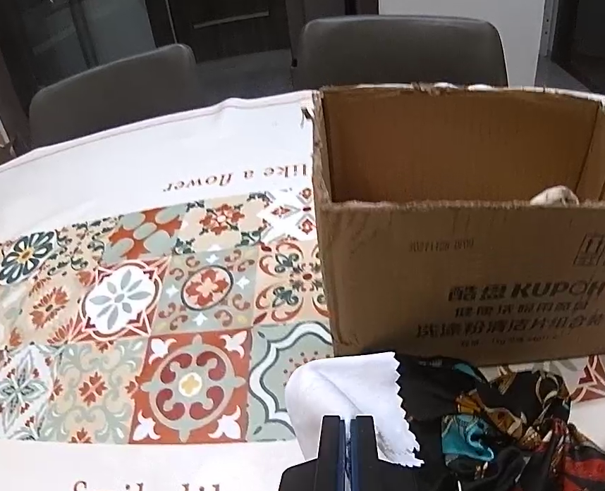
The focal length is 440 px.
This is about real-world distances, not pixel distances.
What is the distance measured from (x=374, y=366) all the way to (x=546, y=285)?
5.14 inches

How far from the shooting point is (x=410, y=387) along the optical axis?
254 mm

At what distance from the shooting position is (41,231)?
1.727 feet

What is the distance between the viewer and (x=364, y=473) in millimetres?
89

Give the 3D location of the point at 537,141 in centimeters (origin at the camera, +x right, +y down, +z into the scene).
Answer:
(19.0, -9.3, 31.6)

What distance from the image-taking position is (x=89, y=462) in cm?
27.2

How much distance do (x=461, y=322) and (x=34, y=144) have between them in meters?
0.878

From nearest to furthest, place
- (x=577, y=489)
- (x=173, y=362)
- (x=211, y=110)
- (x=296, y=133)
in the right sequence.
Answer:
1. (x=577, y=489)
2. (x=173, y=362)
3. (x=296, y=133)
4. (x=211, y=110)

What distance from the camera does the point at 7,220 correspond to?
1.888 ft

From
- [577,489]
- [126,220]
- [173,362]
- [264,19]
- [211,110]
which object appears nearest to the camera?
[577,489]

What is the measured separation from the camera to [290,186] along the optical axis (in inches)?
19.66

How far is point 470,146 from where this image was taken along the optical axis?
1.069 ft

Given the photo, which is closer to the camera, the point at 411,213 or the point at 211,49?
the point at 411,213

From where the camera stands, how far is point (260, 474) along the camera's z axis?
25.5cm

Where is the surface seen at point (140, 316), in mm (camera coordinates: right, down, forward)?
(-150, 61, 377)

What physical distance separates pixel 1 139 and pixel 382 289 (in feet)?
6.664

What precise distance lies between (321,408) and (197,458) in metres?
0.172

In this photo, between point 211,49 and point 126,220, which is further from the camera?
point 211,49

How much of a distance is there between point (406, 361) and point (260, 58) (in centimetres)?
343.9

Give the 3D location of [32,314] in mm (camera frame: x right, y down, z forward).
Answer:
(-298, 62, 405)

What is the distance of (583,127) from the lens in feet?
0.981

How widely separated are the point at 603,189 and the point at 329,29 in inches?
22.67

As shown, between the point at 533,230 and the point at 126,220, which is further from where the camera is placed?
the point at 126,220
